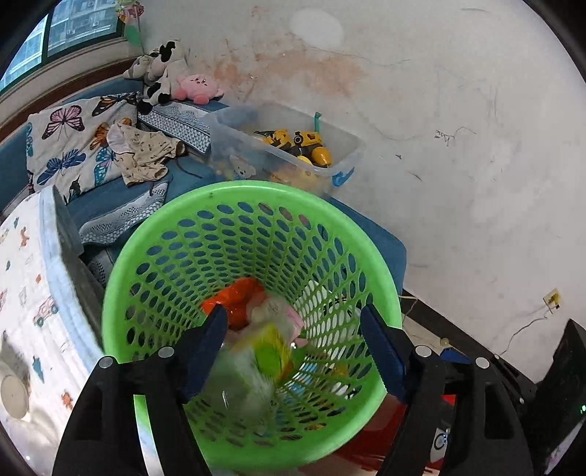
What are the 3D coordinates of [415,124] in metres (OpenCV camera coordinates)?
(0.373, -0.378, 0.532)

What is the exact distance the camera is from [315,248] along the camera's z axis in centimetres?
26.9

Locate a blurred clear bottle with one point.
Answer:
(248, 369)

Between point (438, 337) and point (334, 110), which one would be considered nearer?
point (334, 110)

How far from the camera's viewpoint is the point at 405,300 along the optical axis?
0.96 m

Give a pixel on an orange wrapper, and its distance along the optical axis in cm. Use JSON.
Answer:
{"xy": [234, 303], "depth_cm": 34.6}

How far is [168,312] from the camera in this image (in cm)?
24.8

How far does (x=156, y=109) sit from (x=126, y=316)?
1.04m

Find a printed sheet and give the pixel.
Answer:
(25, 293)

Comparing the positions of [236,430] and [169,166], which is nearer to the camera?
[236,430]

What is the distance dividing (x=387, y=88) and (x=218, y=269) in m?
0.68

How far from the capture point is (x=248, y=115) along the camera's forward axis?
0.72 metres

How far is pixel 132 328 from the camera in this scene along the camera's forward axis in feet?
0.54

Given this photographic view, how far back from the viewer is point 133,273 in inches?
6.92

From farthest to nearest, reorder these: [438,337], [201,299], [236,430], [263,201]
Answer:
[438,337], [201,299], [263,201], [236,430]

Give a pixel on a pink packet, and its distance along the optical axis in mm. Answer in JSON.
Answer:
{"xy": [282, 311], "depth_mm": 360}

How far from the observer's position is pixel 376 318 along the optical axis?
97 mm

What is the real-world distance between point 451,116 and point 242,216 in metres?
0.66

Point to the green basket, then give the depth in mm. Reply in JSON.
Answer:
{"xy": [120, 303], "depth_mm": 153}

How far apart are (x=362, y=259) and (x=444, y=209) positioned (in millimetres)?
629

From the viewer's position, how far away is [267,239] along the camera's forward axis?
0.29 m

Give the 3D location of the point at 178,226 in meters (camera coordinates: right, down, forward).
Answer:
(-0.120, -0.024, 0.218)
